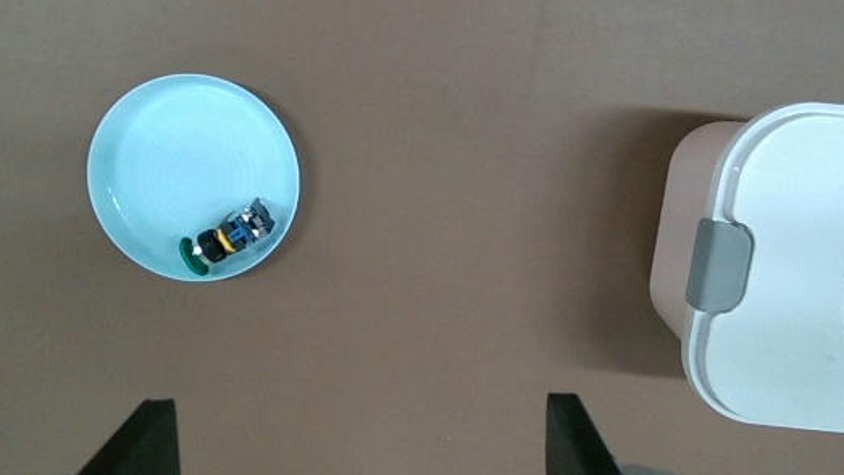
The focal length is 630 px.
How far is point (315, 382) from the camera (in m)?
0.600
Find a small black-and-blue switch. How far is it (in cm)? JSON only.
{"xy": [226, 238], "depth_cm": 53.6}
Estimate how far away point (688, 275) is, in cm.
44.3
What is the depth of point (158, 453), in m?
0.139
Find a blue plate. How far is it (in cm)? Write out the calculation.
Pixel: (175, 157)
Endpoints: (86, 178), (300, 178)
Apparent span = 300 − 86 = 214 px
True span ≈ 18.8 cm
Distance = focal length × true span ÷ apparent span = 630 × 18.8 ÷ 214 = 55.3 cm
